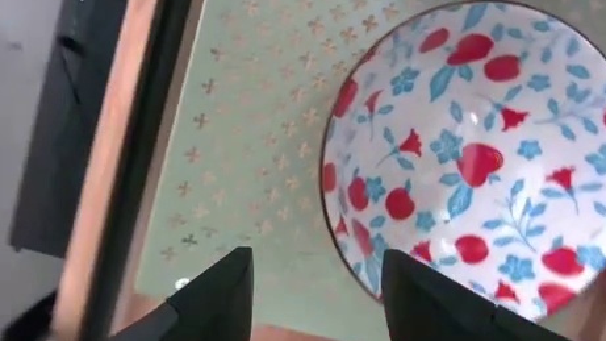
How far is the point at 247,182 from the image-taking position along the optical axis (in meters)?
0.20

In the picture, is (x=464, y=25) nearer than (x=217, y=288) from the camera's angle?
No

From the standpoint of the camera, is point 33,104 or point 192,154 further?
point 33,104

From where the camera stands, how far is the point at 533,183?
0.18 metres

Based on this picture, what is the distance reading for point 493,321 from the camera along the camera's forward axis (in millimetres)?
69

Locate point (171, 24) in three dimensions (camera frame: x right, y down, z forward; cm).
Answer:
(-9.7, -10.7, 31.7)

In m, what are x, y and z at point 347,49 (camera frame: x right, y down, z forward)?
(0.021, -0.057, 0.205)

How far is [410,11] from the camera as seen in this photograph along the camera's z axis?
0.681 feet

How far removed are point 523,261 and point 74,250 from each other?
0.31 metres

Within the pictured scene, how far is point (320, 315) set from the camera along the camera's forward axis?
0.685 feet

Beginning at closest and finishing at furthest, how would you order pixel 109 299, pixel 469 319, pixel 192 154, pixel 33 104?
1. pixel 469 319
2. pixel 192 154
3. pixel 109 299
4. pixel 33 104

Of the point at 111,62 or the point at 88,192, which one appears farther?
the point at 111,62

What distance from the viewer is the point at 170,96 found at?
0.32m

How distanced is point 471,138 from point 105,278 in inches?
10.96

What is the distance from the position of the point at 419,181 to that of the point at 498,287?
0.175ft

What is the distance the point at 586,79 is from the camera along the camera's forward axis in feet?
0.52

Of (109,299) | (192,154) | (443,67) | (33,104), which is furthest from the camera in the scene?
(33,104)

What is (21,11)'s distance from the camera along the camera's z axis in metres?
1.12

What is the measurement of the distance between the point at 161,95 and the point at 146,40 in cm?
4.3

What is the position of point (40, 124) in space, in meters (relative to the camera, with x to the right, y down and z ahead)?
(-0.403, -0.071, 0.638)

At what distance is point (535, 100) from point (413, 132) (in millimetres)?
48

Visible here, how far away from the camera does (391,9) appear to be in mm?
207

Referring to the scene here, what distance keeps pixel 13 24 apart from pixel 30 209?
74.0cm
